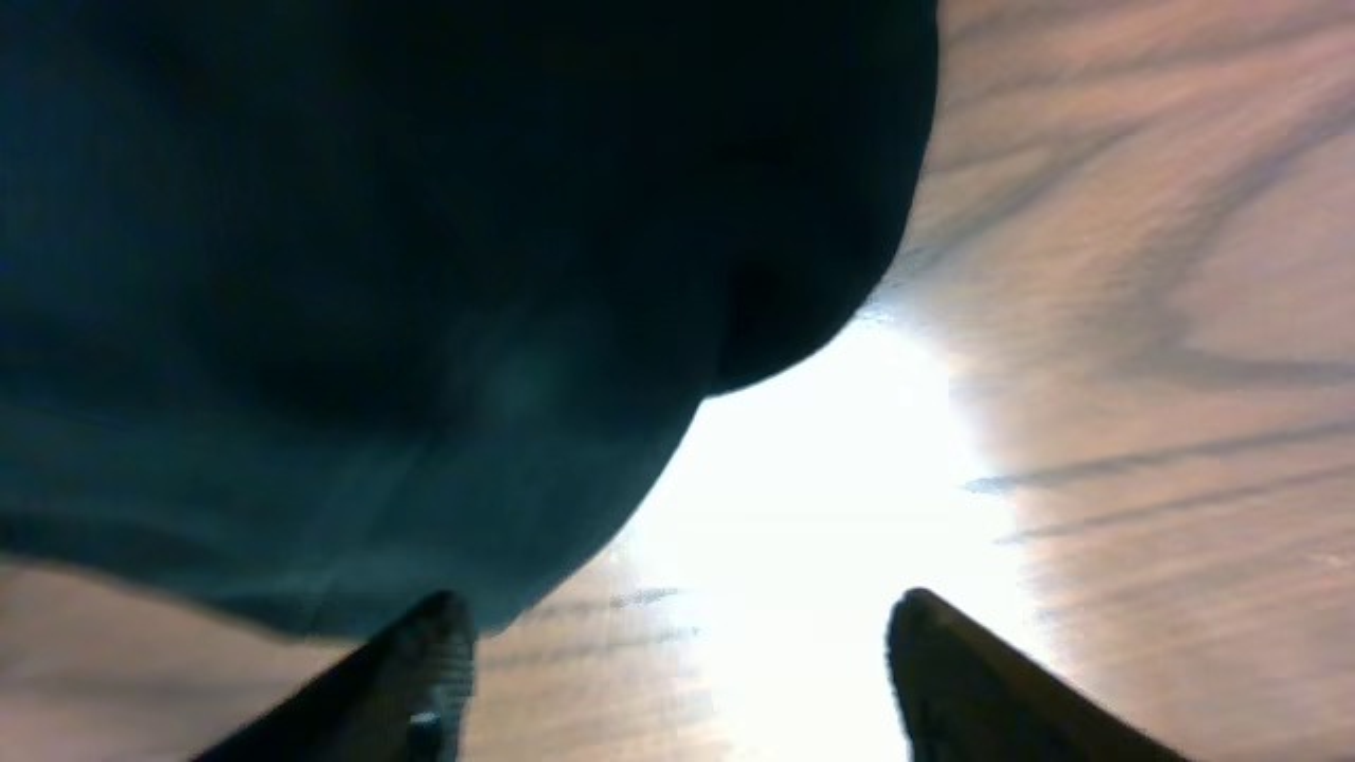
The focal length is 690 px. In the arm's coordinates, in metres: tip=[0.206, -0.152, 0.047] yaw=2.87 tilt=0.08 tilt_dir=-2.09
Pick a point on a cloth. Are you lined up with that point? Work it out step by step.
Cloth: at (416, 236)
Going straight down, the gripper lands at: (672, 430)
Offset right in the picture ≈ -0.050 m
Offset up in the picture ≈ 0.042 m
Picture right, in the arm's axes = (cos(yaw), sin(yaw)) = (cos(2.87), sin(2.87)) = (-0.963, 0.268)
Picture up, in the arm's axes = (-sin(yaw), cos(yaw)) = (-0.268, -0.963)
Move = offset right × picture right + offset up × picture up = -0.050 × (-0.963, 0.268) + 0.042 × (-0.268, -0.963) = (0.037, -0.054) m
Target = tip + move = (0.206, -0.152) + (0.037, -0.054) = (0.243, -0.206) m
Distance to move = √(0.037² + (-0.054)²) = 0.065 m
Lined up (within 0.02 m)? 0.065 ≥ 0.02, so no
